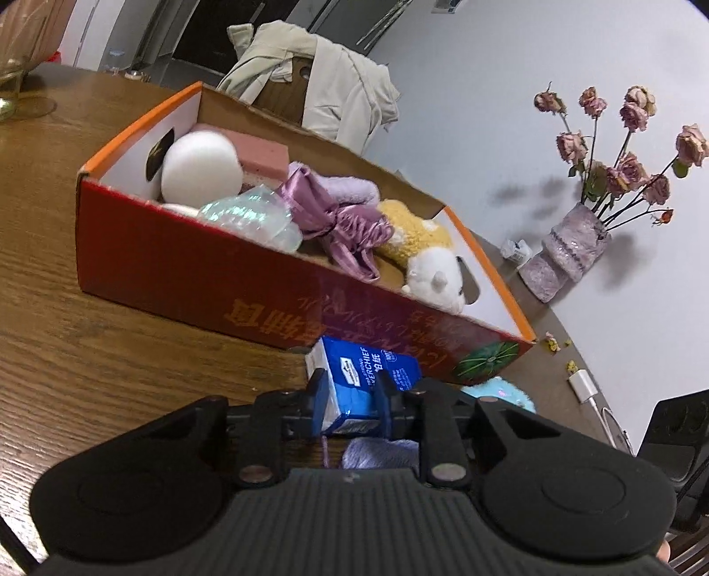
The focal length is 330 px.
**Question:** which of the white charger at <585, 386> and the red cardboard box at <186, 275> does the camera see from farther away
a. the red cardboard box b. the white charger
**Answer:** b

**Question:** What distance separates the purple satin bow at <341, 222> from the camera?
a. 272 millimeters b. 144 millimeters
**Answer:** a

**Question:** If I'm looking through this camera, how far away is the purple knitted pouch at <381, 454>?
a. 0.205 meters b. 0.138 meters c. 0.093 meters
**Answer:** b

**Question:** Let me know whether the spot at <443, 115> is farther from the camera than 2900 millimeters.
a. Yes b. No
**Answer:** b

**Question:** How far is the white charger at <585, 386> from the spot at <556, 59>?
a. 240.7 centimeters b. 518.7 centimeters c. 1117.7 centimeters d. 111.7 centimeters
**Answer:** d

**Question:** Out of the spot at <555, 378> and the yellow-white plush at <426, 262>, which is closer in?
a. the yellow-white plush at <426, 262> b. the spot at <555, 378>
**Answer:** a

